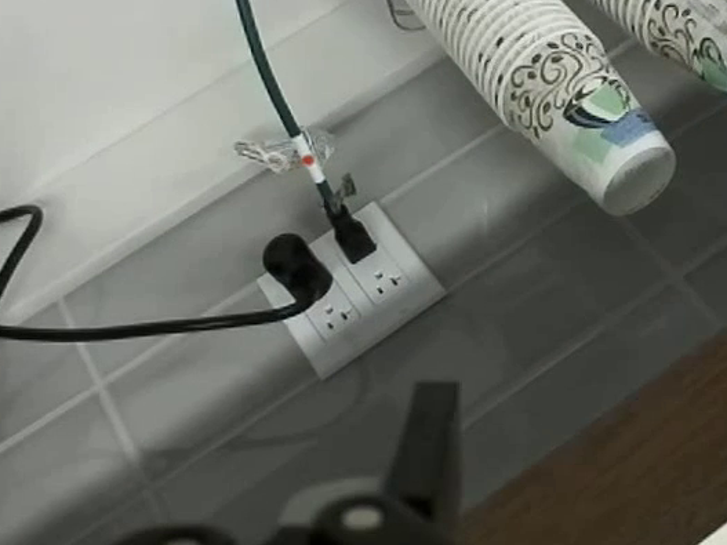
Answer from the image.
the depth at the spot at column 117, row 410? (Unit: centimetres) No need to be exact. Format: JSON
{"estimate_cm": 84}
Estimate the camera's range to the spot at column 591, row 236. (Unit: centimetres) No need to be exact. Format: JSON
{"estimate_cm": 81}
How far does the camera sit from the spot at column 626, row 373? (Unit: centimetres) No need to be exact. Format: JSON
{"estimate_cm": 72}
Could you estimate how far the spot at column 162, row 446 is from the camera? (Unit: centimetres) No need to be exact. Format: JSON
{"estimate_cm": 81}
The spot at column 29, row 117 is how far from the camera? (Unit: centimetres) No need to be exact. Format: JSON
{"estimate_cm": 86}
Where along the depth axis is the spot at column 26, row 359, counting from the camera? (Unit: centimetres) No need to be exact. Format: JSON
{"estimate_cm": 88}
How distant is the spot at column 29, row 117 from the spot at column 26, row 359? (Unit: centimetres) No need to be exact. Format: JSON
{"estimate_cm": 19}
